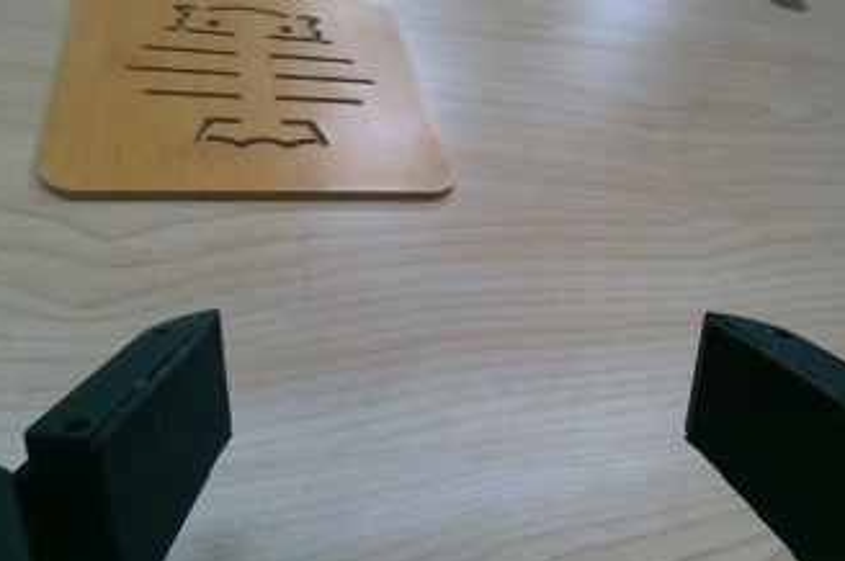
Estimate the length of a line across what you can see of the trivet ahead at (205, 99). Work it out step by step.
Actual span ≈ 14.2 cm
Edges: (50, 99), (426, 99)
Span in the image = 426 - 50 = 376 px
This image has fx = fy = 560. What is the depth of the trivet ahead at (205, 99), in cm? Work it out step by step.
Depth = focal length × actual span / span in the image = 560 × 14.2 / 376 = 21.1 cm
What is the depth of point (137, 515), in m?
0.07
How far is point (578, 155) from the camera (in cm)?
24.8
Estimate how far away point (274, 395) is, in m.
0.15
